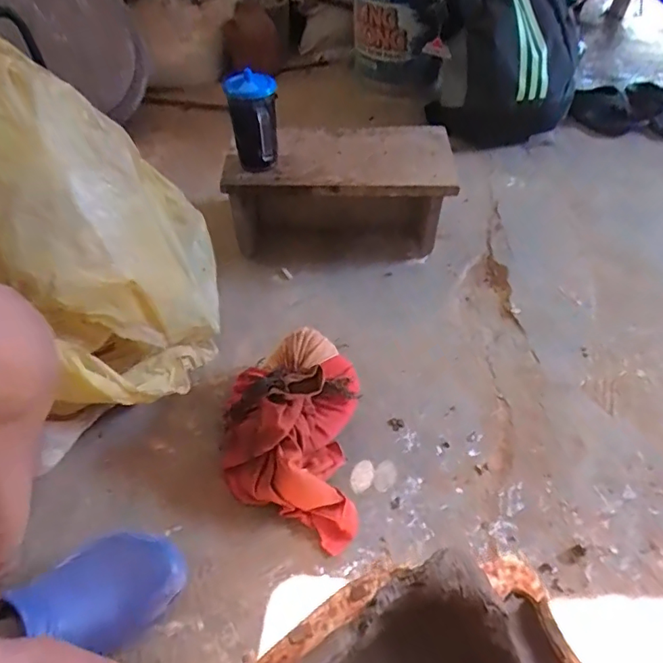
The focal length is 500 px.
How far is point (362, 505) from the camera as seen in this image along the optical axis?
0.619 metres

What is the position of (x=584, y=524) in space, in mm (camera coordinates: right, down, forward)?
(302, 230, 593)

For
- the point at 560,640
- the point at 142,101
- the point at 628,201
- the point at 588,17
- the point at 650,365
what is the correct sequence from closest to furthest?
the point at 560,640
the point at 650,365
the point at 628,201
the point at 142,101
the point at 588,17

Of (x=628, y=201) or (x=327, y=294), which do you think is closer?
(x=327, y=294)

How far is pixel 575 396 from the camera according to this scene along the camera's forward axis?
712 millimetres

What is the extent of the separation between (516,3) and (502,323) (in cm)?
64.6

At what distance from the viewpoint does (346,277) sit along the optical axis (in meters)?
0.884

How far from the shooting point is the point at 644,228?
932 mm

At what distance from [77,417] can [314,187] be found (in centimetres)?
49.0

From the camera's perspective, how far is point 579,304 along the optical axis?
82.4 centimetres

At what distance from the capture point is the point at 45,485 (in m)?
0.631

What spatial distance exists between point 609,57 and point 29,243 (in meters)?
1.598

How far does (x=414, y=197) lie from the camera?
2.695 ft

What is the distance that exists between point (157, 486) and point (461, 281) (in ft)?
1.938

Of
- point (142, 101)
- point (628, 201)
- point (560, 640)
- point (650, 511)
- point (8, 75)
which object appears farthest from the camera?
point (142, 101)

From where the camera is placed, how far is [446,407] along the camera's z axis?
2.329ft

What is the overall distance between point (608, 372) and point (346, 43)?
1214 mm

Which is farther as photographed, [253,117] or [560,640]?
[253,117]

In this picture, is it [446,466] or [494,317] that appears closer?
[446,466]

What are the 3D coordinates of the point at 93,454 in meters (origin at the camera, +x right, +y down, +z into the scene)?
(-0.324, 0.167, 0.677)

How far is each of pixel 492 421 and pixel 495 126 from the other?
2.285 ft

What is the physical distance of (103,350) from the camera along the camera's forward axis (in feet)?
2.223

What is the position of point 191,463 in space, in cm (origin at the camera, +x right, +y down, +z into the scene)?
(-18.4, 17.4, 65.3)
